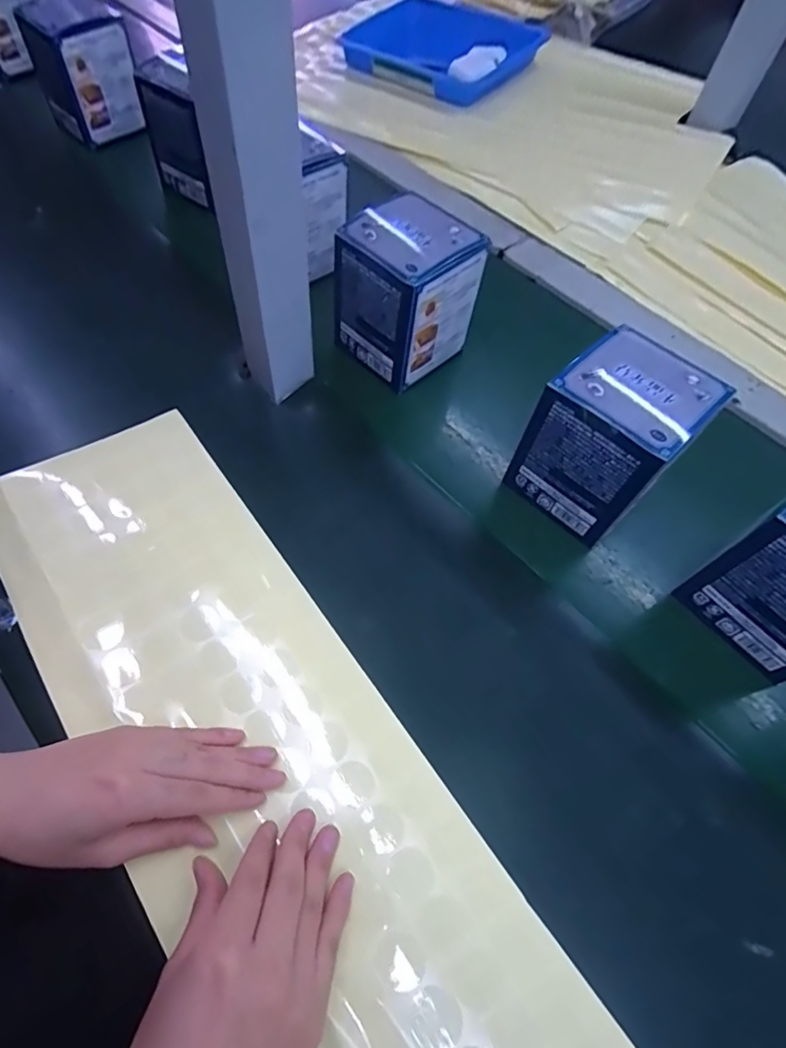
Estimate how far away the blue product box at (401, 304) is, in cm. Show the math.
Opposite edges: (405, 194), (405, 390)
Physical size ≈ 15.0 cm
Size in the image = 390 - 194 = 196 px
Focal length ≈ 510 px
Distance = focal length × physical size / size in the image = 510 × 15.0 / 196 = 39.0 cm
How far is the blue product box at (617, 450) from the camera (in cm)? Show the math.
Opposite edges: (676, 355), (533, 506)
Physical size ≈ 13.9 cm
Size in the image = √((676 - 533)² + (506 - 355)²) = 208 px
Distance = focal length × physical size / size in the image = 510 × 13.9 / 208 = 34.1 cm
